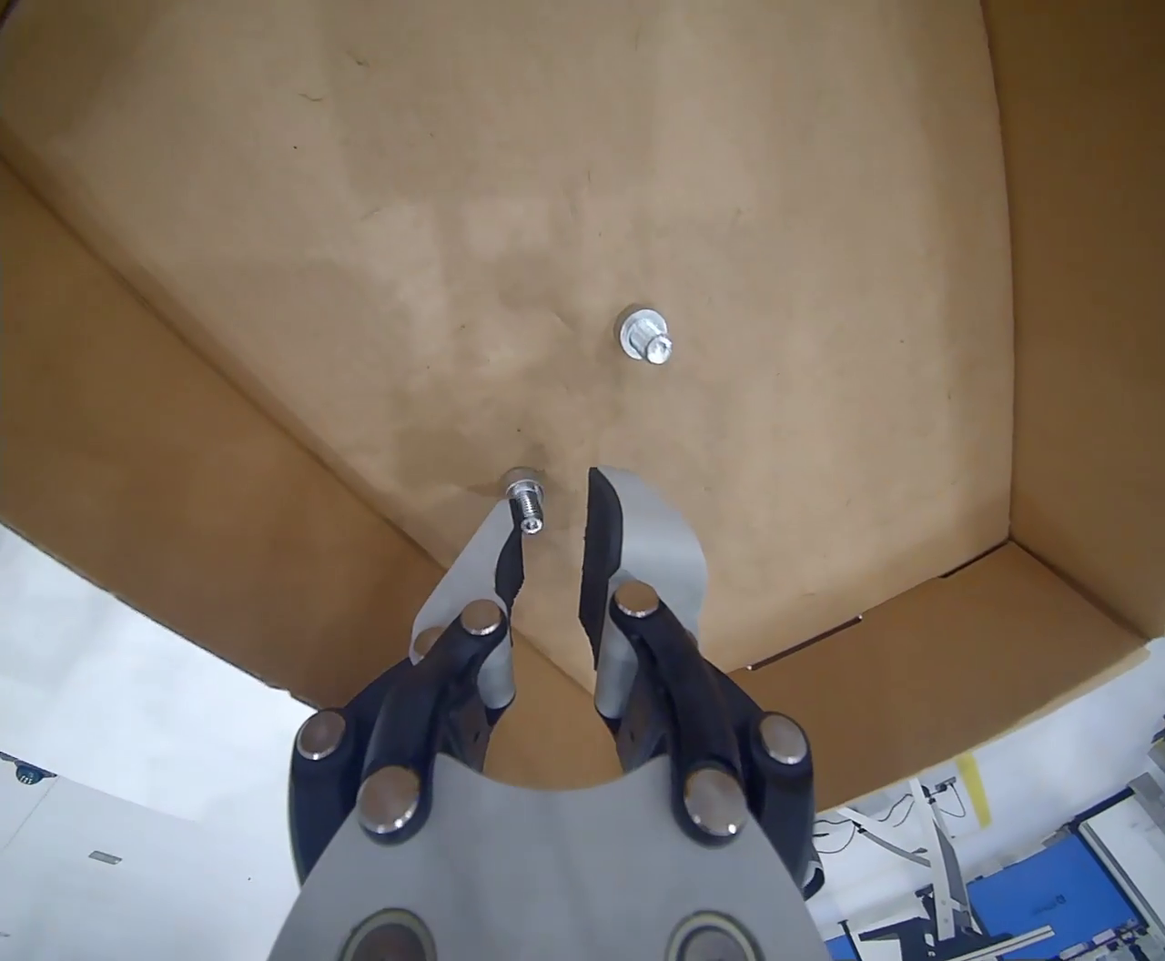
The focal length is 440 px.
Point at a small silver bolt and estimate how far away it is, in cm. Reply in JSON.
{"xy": [644, 338], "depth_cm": 12.0}
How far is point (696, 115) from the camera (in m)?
0.096
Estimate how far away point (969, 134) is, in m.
0.102
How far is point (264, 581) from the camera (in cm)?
10.4
